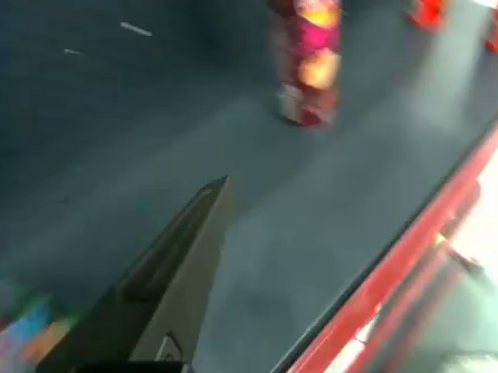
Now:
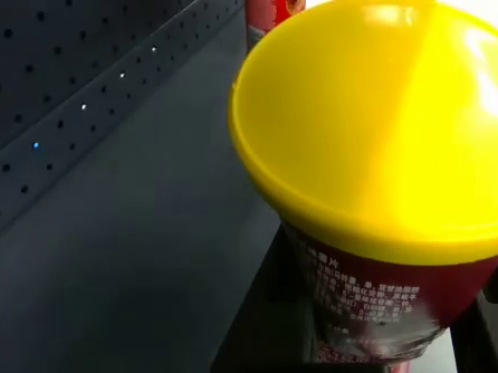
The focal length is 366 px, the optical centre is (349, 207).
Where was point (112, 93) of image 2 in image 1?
hidden
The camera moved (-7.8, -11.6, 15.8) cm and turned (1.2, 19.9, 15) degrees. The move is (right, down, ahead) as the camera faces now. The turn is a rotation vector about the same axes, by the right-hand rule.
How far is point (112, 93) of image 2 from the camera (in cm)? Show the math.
In image 1: hidden, so can't triangulate
Depth by eye ≈ 33.9 cm
